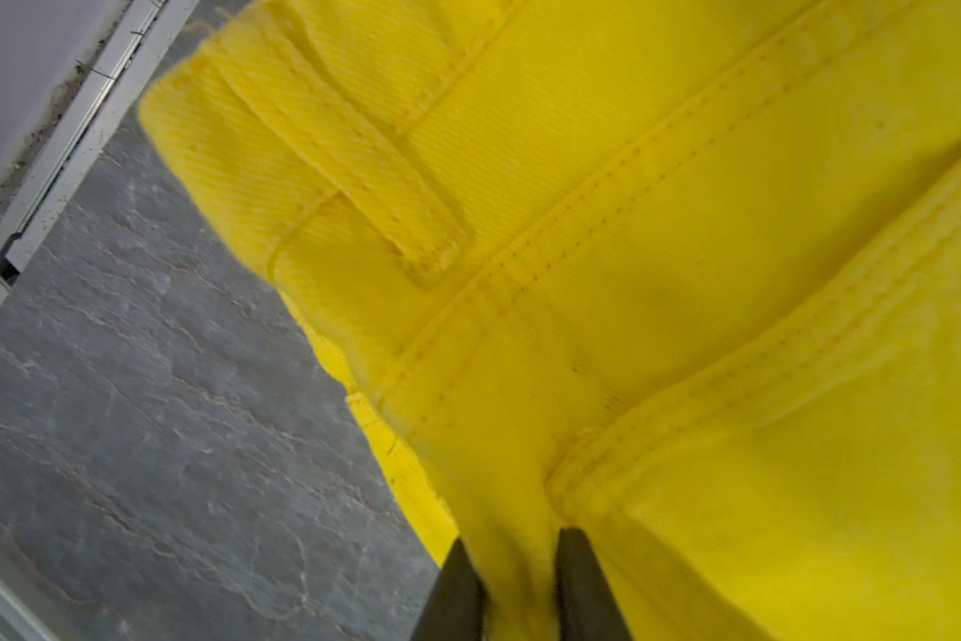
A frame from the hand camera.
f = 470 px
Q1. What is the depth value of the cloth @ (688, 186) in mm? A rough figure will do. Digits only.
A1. 102

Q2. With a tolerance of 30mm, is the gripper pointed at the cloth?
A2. no

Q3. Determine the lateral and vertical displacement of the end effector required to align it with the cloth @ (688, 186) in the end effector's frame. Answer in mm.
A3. right by 40, then up by 62

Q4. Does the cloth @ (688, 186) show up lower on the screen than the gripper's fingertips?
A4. no

